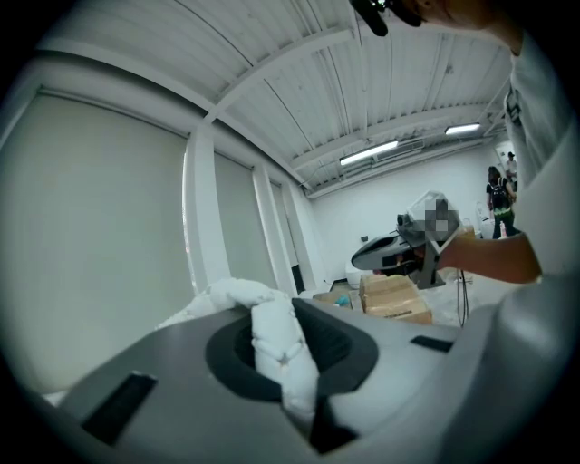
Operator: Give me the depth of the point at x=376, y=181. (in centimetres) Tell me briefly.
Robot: That's 321 cm.
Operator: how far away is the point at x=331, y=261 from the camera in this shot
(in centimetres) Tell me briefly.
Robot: 365 cm or so.
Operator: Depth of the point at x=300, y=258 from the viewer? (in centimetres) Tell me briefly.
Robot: Its depth is about 250 cm.
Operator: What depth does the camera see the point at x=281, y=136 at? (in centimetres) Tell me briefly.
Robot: 183 cm.
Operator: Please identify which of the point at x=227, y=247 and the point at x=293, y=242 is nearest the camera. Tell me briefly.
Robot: The point at x=227, y=247 is closer.
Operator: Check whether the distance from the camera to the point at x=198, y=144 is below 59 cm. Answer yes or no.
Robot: No.
